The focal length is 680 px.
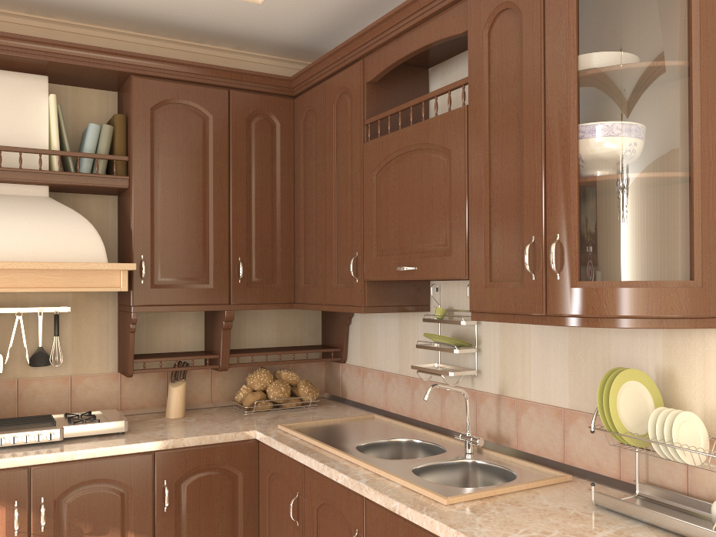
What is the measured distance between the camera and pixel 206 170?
2.85 metres

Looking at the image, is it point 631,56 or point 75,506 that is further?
point 75,506

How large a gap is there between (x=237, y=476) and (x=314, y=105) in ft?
5.02

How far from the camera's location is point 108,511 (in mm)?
2337

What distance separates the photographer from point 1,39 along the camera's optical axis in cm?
246

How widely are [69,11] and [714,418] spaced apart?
2681 millimetres

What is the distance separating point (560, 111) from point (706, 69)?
33 cm

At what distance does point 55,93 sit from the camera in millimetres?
2842

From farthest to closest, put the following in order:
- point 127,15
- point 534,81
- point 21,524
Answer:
1. point 127,15
2. point 21,524
3. point 534,81

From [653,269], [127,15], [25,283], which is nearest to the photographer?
[653,269]

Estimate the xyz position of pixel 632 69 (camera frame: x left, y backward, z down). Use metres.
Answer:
(-0.64, -1.61, -0.46)

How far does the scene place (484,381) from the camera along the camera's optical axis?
238cm

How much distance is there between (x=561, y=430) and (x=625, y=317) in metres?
0.60

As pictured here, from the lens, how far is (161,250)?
2749mm

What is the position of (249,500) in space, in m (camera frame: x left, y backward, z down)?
(0.41, -2.59, 0.89)

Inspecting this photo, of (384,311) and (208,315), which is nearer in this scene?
(384,311)

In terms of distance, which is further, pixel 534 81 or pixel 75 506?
pixel 75 506

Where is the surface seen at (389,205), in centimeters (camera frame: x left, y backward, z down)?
(-11, -236, -22)

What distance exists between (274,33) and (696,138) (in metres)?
1.96

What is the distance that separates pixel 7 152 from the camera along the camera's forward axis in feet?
8.47

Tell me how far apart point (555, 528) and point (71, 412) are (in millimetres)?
2086

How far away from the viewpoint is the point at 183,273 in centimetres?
279

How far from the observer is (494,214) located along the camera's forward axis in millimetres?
1906
